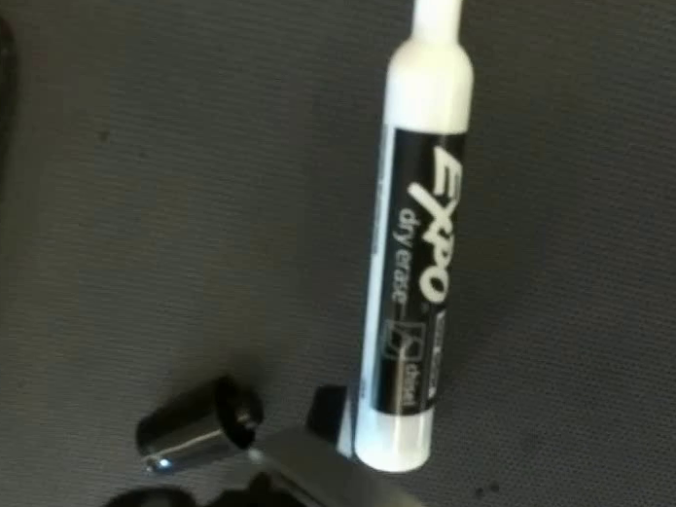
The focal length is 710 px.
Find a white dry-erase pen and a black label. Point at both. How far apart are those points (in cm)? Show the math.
White dry-erase pen: pixel (429, 86), depth ≈ 13.9 cm
Black label: pixel (425, 175), depth ≈ 14.4 cm
Gap in the image plane ≈ 1.6 cm
Depth gap = 14.4 - 13.9 = 0.5 cm
Straight-line distance = √(gap in the image plane² + depth gap²) = √(1.6² + 0.5²) = 1.7 cm
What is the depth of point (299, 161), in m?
0.157
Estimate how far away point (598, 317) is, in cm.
17.4
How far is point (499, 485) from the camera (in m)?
0.194
